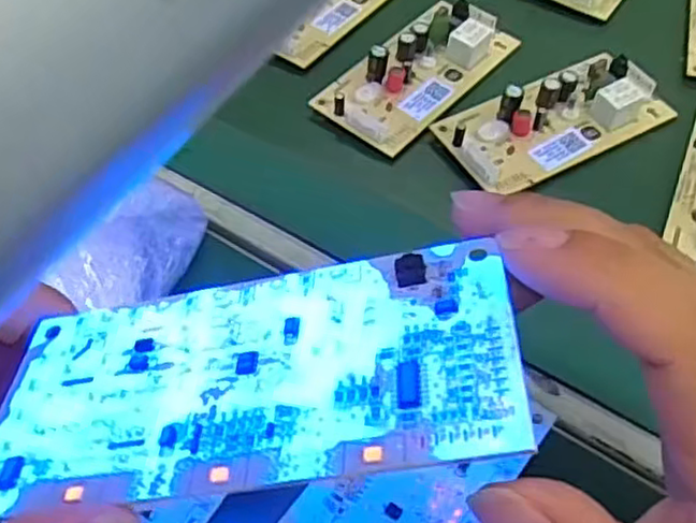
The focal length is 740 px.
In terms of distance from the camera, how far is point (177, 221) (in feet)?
1.05

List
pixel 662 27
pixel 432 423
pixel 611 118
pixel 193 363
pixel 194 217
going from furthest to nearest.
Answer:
pixel 662 27 > pixel 611 118 > pixel 194 217 > pixel 193 363 > pixel 432 423

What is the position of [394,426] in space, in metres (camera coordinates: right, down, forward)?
(0.009, 0.030, 0.135)

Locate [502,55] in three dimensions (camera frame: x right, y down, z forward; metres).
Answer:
(0.085, -0.113, 0.403)

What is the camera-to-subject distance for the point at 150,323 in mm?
175

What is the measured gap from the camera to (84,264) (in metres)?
0.28

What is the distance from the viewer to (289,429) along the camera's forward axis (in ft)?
0.46

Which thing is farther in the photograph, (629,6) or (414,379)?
(629,6)

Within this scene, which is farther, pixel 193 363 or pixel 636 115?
pixel 636 115

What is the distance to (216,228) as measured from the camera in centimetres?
33.0

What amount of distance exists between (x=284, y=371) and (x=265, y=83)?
0.27m

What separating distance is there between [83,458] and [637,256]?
11.5cm

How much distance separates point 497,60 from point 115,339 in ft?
0.96

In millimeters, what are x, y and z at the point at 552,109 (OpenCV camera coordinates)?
(103, -77, 369)

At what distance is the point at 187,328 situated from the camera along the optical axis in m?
0.17

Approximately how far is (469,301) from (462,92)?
0.831 feet

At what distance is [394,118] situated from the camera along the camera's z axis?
0.37 m

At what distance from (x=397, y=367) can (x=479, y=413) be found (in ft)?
0.07

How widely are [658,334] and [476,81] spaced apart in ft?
0.94

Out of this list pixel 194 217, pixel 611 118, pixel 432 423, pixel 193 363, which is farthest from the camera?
pixel 611 118

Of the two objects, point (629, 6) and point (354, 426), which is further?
point (629, 6)

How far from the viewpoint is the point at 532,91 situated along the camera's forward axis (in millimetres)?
369

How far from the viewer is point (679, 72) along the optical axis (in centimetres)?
39.2
